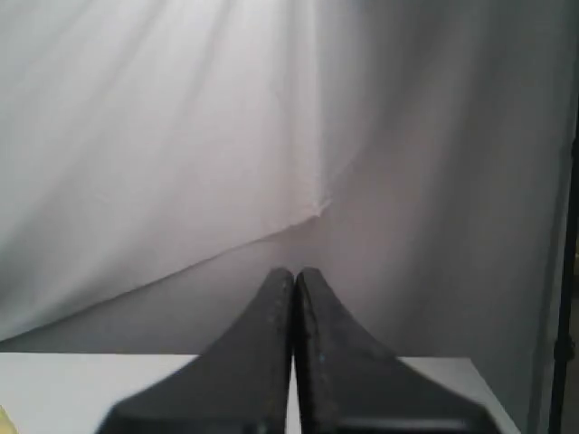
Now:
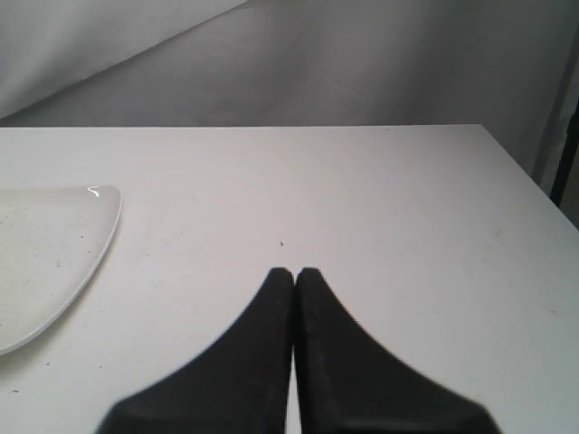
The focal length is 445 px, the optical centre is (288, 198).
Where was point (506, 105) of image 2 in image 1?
[492, 329]
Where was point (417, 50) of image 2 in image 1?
[406, 279]
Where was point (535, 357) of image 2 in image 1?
out of view
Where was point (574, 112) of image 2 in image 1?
[554, 339]
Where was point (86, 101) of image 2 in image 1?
[110, 317]
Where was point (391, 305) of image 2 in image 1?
out of view
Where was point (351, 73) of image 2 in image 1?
[349, 296]
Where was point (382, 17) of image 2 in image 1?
[373, 253]
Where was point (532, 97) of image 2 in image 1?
[514, 323]
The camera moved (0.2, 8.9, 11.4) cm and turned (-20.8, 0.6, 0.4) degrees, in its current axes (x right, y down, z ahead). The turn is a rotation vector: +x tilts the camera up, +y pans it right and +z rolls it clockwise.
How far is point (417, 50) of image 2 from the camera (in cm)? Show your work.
Same point in image 1: (406, 279)
Lens distortion: small
Corrected for the turn = (406, 279) rotated by (20.8, -0.6, -0.4) degrees = (401, 115)
Disparity in y = 115 - 50 = 65 px
Pixels from centre = 115 - 198 = -83 px
Depth = (focal length * move down - pixels from centre * move ahead) / disparity = (445 * 8.9 - (-83) * 11.4) / 65 = (3960.5 - (-946.2)) / 65 = 4906.7 / 65 = 75.5 cm
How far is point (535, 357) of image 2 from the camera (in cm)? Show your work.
Same point in image 1: out of view, so can't triangulate
Depth ~ 32.0 cm
